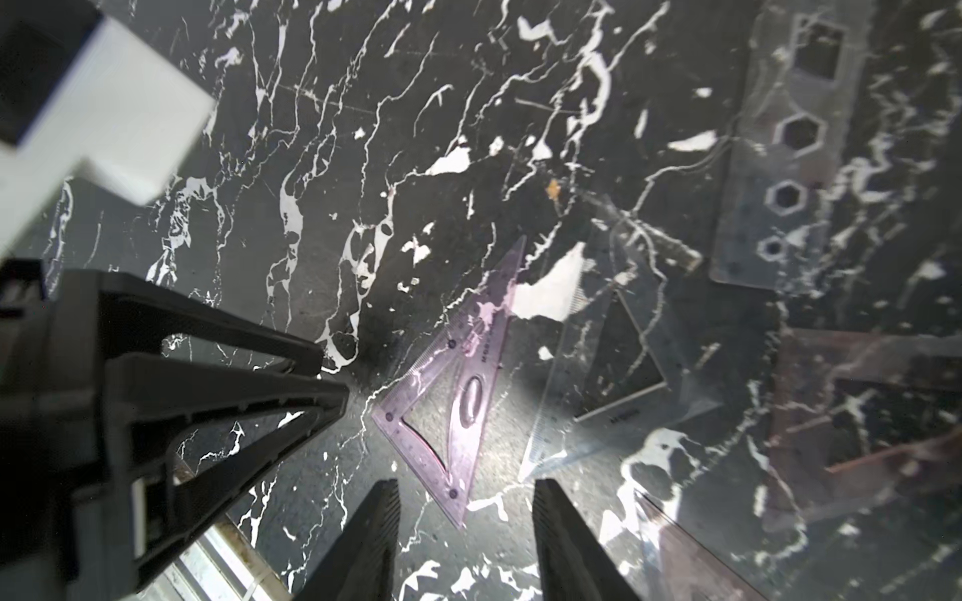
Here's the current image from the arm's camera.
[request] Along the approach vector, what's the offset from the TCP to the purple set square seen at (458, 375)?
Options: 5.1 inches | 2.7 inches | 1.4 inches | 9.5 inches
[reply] 2.7 inches
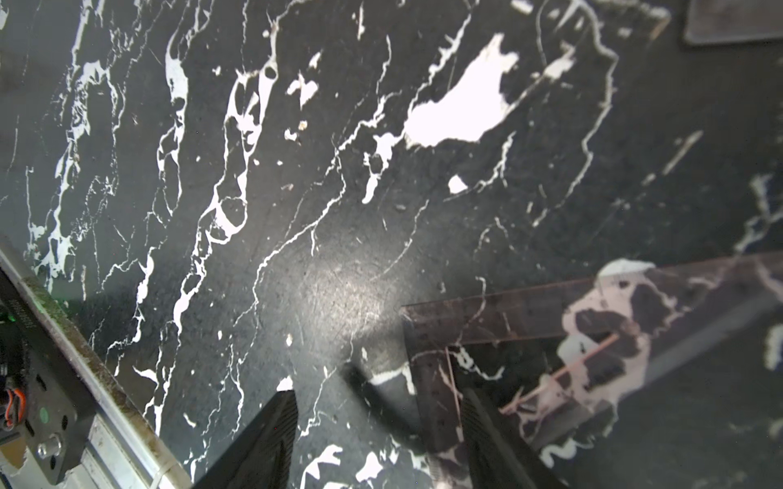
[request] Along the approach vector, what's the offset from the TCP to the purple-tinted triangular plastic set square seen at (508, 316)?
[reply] 0.4 inches
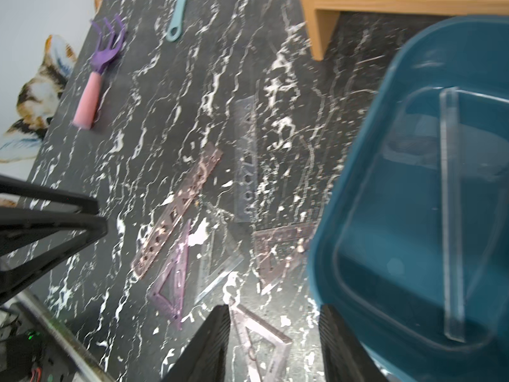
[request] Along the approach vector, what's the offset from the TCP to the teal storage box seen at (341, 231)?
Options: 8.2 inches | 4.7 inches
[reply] 4.7 inches
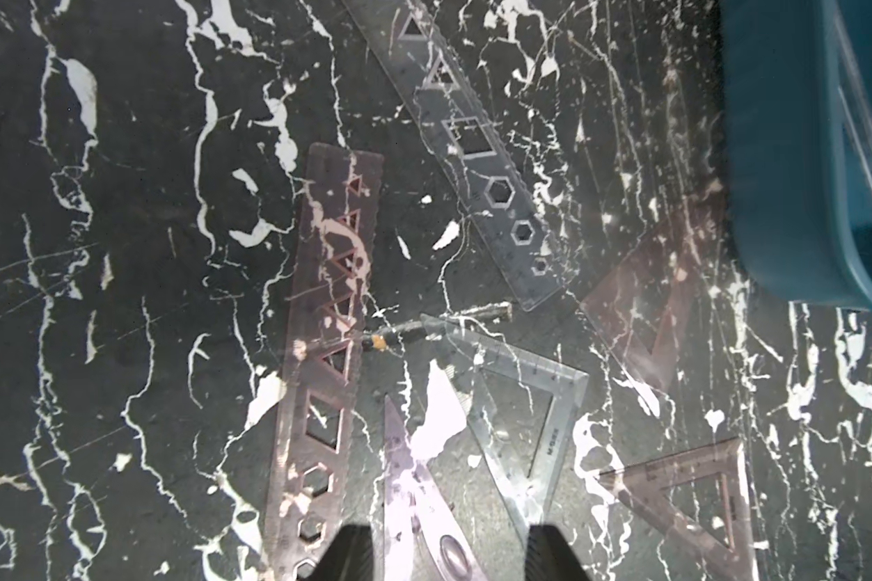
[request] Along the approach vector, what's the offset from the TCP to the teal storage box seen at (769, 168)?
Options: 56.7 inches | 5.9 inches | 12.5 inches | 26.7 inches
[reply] 5.9 inches
